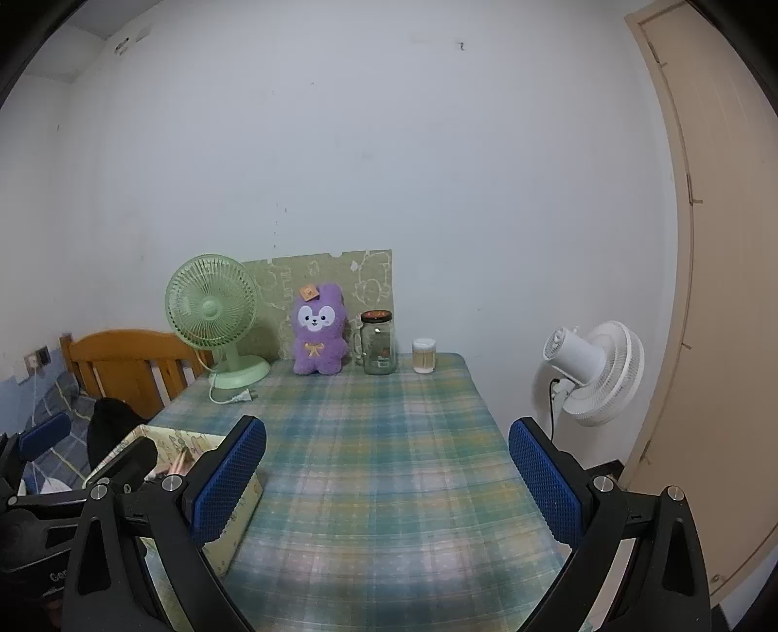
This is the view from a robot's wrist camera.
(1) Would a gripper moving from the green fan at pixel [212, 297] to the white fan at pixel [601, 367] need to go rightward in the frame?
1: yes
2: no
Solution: 1
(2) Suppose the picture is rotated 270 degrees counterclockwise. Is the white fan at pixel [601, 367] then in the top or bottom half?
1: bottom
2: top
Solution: 1
